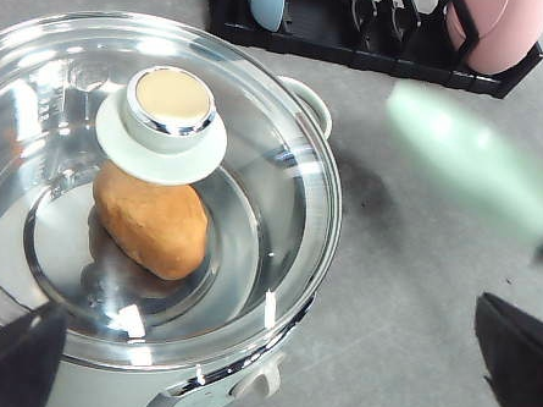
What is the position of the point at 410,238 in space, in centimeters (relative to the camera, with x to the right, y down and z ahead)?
(13.8, 3.5, 55.2)

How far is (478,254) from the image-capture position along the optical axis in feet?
1.874

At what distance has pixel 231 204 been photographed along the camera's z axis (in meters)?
0.450

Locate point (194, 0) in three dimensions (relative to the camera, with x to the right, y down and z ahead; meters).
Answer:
(-0.090, -0.236, 0.638)

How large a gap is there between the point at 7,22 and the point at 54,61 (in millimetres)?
212

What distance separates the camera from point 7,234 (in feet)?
1.227

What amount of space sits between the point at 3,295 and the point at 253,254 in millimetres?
199

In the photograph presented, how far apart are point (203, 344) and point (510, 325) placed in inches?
8.37

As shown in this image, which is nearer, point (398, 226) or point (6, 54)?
point (6, 54)

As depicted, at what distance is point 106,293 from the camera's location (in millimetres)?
392

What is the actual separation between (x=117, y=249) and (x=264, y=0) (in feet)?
0.969

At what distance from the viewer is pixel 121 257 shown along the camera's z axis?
0.405m

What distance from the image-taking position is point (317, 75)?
2.093 ft

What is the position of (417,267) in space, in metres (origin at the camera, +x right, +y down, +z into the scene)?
(0.141, 0.061, 0.537)

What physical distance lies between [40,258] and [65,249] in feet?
0.057

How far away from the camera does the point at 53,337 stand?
0.350 feet

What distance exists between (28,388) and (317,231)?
0.276 meters

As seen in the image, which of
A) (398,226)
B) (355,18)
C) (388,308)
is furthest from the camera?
(355,18)

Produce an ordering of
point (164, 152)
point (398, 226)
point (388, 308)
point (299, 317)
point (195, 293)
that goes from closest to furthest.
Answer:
1. point (164, 152)
2. point (299, 317)
3. point (195, 293)
4. point (388, 308)
5. point (398, 226)

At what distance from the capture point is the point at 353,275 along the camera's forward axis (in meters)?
0.507

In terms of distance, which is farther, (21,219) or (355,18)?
(355,18)

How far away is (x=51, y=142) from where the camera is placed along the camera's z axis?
402 millimetres

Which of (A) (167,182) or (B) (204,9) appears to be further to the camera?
(B) (204,9)
